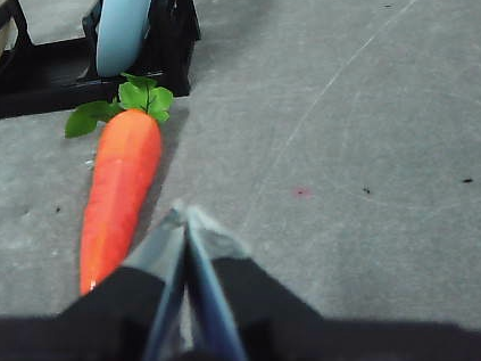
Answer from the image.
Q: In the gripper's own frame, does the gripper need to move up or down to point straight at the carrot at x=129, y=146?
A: down
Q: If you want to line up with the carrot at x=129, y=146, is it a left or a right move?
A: left
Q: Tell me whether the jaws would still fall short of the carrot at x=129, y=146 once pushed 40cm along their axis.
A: nope
